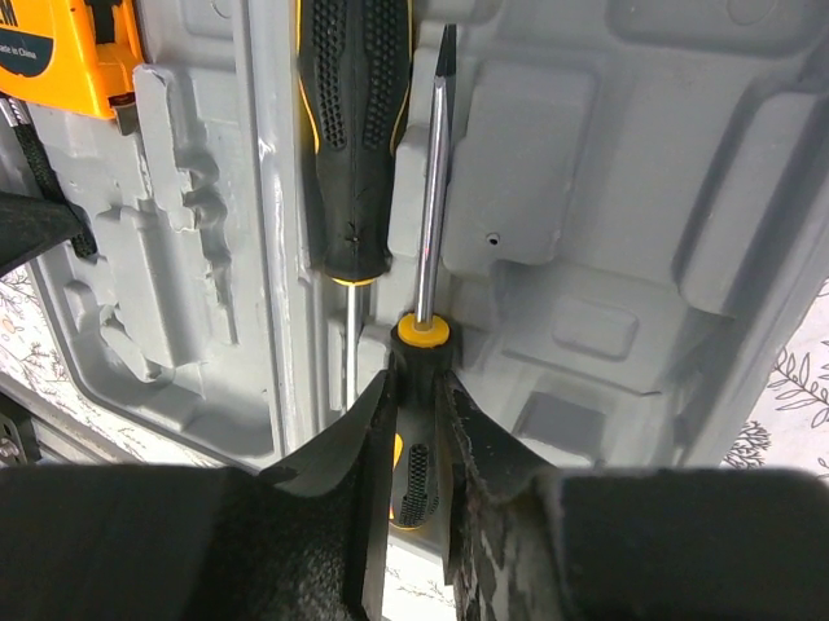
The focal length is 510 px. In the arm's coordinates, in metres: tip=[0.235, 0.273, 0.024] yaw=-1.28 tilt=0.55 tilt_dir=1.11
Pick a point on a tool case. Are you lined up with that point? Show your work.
Tool case: pixel (637, 238)
Going straight down, the gripper lands at: (416, 379)
Gap right in the image ~ 0.052 m
Gap up in the image ~ 0.048 m
Image right, in the arm's axes = (cos(yaw), sin(yaw)) = (cos(-1.28), sin(-1.28)) = (0.287, -0.958)
Image up, in the arm's axes = (-sin(yaw), cos(yaw)) = (0.958, 0.287)
Move = gap right * image right + gap up * image up = 0.052 * (0.287, -0.958) + 0.048 * (0.958, 0.287) = (0.061, -0.036) m
Target = tip + move = (0.235, 0.273) + (0.061, -0.036) = (0.296, 0.237) m
Distance to move = sqrt(0.061**2 + (-0.036)**2) = 0.071 m
Lined up (within 0.02 m)? 0.071 >= 0.02, so no
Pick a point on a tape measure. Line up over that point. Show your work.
Tape measure: pixel (70, 52)
Going straight down, the gripper lands at: (416, 379)
Gap right in the image ~ -0.098 m
Gap up in the image ~ 0.086 m
Image right, in the arm's axes = (cos(yaw), sin(yaw)) = (cos(-1.28), sin(-1.28)) = (0.287, -0.958)
Image up, in the arm's axes = (-sin(yaw), cos(yaw)) = (0.958, 0.287)
Move = gap right * image right + gap up * image up = -0.098 * (0.287, -0.958) + 0.086 * (0.958, 0.287) = (0.054, 0.119) m
Target = tip + move = (0.235, 0.273) + (0.054, 0.119) = (0.289, 0.392) m
Distance to move = sqrt(0.054**2 + 0.119**2) = 0.131 m
Lined up before the move (within 0.02 m)? 0.131 >= 0.02, so no
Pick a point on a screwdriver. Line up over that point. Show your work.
Screwdriver: pixel (352, 42)
Going straight down, the gripper lands at: (416, 379)
Gap right in the image ~ -0.008 m
Gap up in the image ~ 0.088 m
Image right, in the arm's axes = (cos(yaw), sin(yaw)) = (cos(-1.28), sin(-1.28)) = (0.287, -0.958)
Image up, in the arm's axes = (-sin(yaw), cos(yaw)) = (0.958, 0.287)
Move = gap right * image right + gap up * image up = -0.008 * (0.287, -0.958) + 0.088 * (0.958, 0.287) = (0.082, 0.033) m
Target = tip + move = (0.235, 0.273) + (0.082, 0.033) = (0.317, 0.306) m
Distance to move = sqrt(0.082**2 + 0.033**2) = 0.088 m
Lined up before the move (within 0.02 m)? 0.088 >= 0.02, so no
